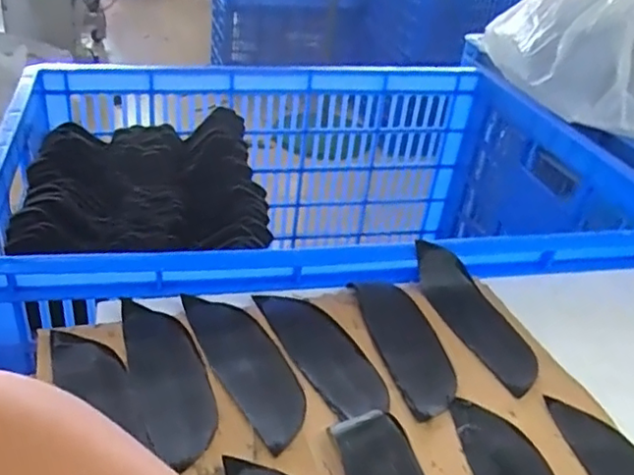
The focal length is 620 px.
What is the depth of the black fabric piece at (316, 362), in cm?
44.1
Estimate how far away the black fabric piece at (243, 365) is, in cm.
42.4
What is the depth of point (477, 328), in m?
0.447
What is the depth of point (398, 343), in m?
0.457
